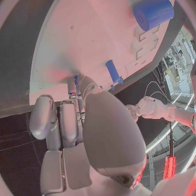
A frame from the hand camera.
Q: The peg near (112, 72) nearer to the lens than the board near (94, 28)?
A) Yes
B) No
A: B
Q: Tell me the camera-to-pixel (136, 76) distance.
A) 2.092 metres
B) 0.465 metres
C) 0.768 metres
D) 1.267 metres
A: B
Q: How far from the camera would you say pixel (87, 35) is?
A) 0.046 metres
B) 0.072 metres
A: B
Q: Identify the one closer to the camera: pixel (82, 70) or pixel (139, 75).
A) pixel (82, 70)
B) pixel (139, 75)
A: A
